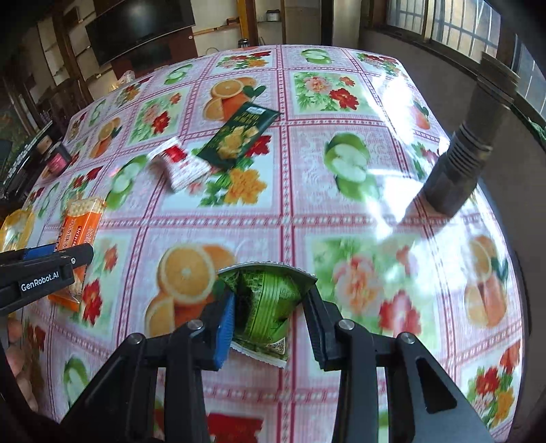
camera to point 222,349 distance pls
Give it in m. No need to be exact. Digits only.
0.07

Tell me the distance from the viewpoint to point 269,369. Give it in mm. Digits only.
103

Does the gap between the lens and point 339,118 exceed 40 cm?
No

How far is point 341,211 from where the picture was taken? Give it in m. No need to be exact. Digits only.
0.15

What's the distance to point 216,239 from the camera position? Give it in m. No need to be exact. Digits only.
0.15

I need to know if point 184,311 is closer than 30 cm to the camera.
Yes

